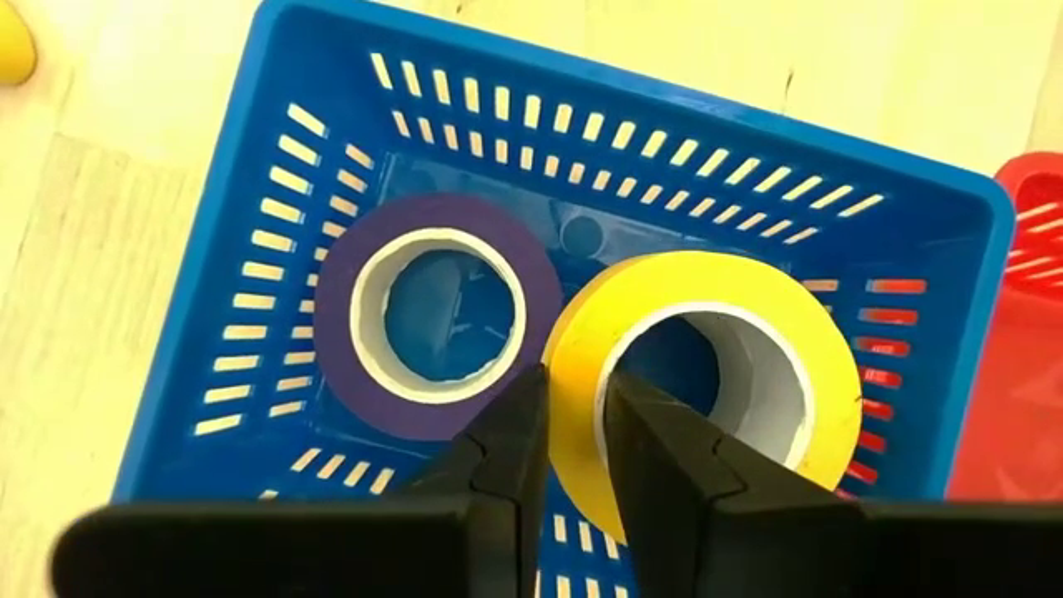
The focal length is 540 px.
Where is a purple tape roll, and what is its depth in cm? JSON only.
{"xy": [416, 407], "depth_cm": 13.1}
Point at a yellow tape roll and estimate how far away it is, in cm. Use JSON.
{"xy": [788, 397], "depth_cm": 11.1}
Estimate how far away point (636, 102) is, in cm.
10.6
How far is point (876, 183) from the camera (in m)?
0.110
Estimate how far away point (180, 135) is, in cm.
15.8
